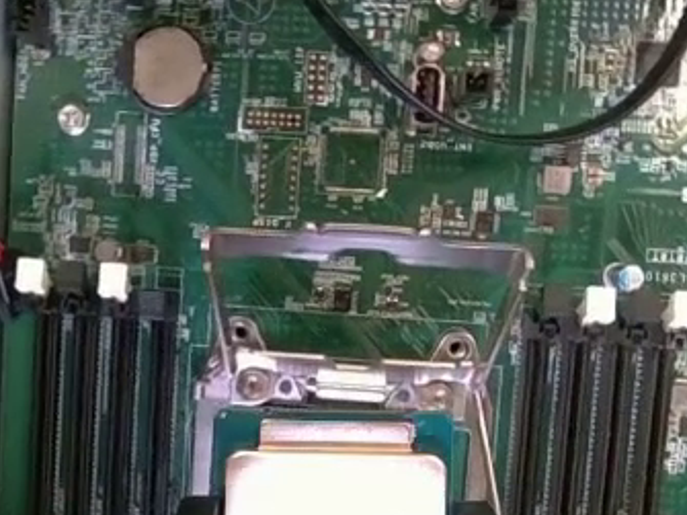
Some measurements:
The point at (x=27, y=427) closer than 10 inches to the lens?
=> yes
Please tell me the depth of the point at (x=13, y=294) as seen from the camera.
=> 7.7 inches
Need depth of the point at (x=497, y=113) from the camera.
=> 8.2 inches
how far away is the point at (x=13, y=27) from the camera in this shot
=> 7.8 inches
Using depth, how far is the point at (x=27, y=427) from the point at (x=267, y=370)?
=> 2.6 inches
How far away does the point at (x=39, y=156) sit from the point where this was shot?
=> 8.1 inches
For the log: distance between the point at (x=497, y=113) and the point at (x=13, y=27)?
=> 4.9 inches
